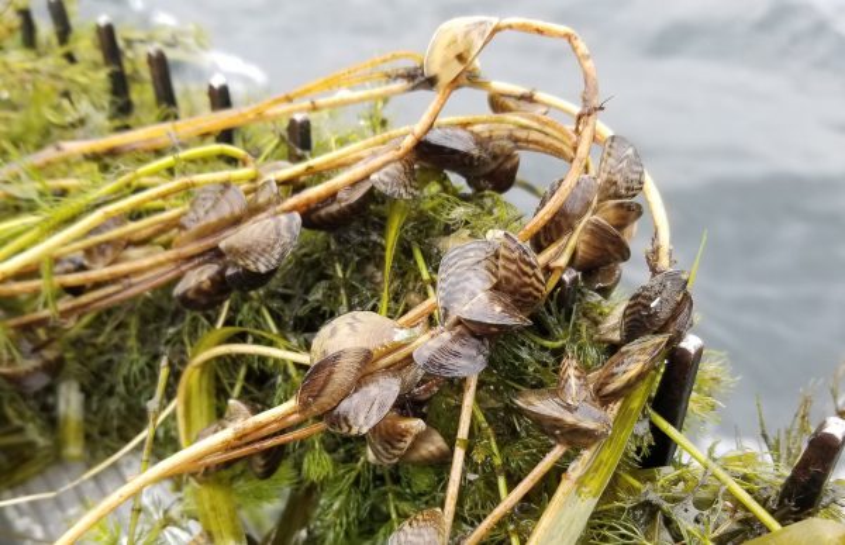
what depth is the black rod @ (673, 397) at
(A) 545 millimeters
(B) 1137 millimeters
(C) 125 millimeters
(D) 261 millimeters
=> (D) 261 millimeters
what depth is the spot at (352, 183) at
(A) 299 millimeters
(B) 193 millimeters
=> (A) 299 millimeters
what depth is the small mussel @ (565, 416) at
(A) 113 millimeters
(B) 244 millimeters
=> (B) 244 millimeters
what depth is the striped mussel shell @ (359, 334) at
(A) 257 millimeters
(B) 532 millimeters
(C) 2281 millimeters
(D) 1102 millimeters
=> (A) 257 millimeters
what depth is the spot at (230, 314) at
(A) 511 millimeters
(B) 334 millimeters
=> (B) 334 millimeters
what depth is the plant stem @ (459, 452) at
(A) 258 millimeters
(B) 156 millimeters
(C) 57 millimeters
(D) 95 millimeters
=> (A) 258 millimeters
